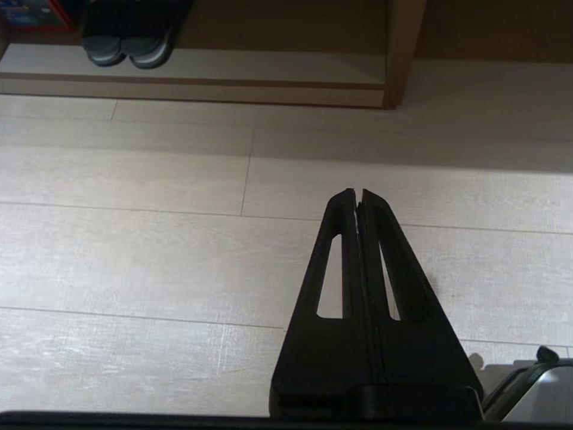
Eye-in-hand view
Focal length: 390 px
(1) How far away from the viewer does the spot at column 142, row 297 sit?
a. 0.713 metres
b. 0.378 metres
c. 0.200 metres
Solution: a
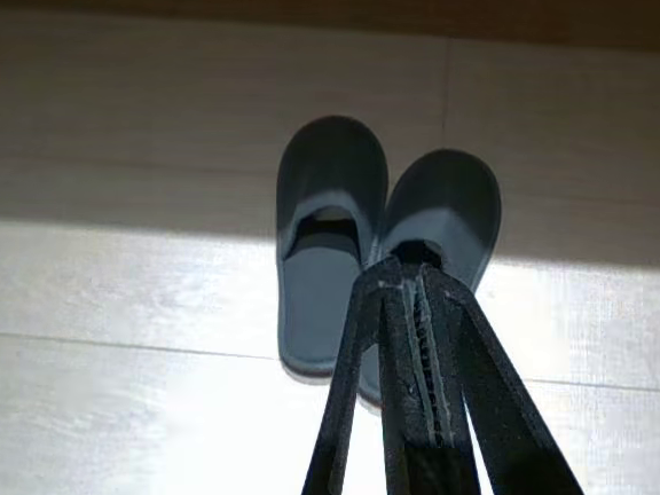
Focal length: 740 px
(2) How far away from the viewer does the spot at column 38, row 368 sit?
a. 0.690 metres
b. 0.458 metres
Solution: a
